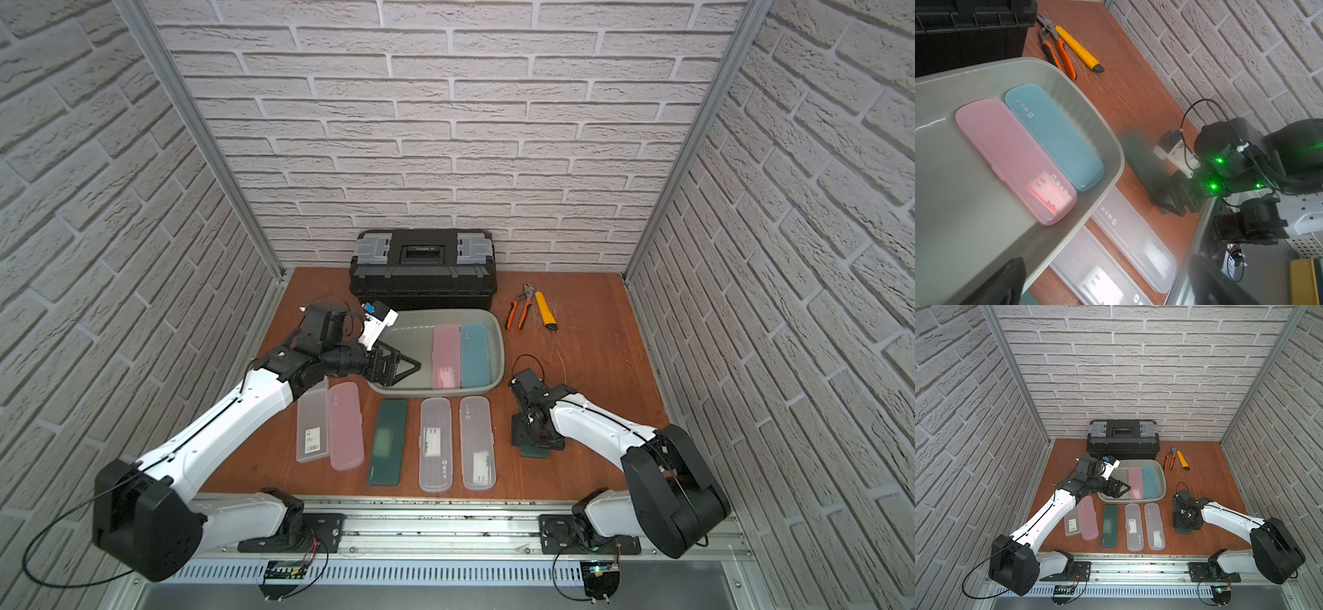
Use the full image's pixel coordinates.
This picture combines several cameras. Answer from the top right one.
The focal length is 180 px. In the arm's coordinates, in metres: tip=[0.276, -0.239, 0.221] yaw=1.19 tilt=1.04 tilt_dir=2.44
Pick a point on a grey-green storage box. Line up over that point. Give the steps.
Grey-green storage box: at (927, 178)
Where the gripper would land: (1050, 264)
Gap right in the picture ≈ -0.157 m
Gap up in the picture ≈ 0.092 m
Picture right, in the arm's axes = (cos(yaw), sin(yaw)) = (cos(1.19), sin(1.19)) = (0.372, 0.928)
Picture up, in the arm's axes = (-sin(yaw), cos(yaw)) = (-0.928, 0.372)
Move = gap right × picture right + gap up × picture up = -0.157 × (0.372, 0.928) + 0.092 × (-0.928, 0.372) = (-0.144, -0.111) m
Target = tip + move = (0.276, -0.239) + (-0.144, -0.111) = (0.132, -0.350) m
Length of the move = √((-0.144)² + (-0.111)²) = 0.182 m
Lined up already (within 0.02 m)? 0.182 ≥ 0.02, so no
